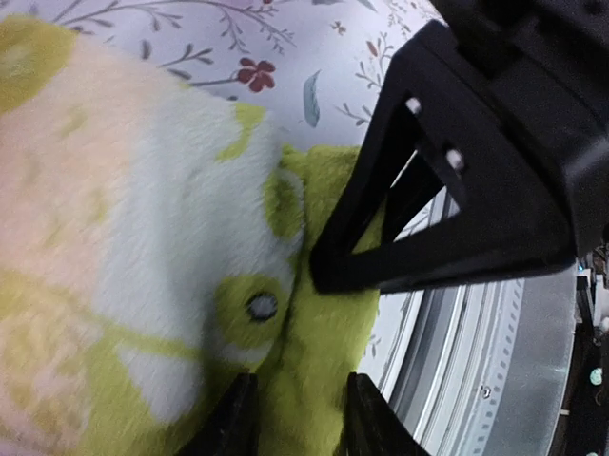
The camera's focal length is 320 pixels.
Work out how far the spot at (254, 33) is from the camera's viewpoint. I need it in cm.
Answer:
12.5 cm
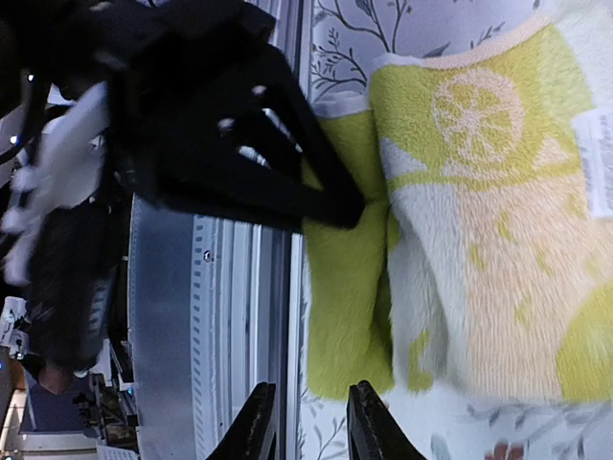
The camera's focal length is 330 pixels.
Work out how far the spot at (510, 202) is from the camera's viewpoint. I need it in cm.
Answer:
9.3 cm
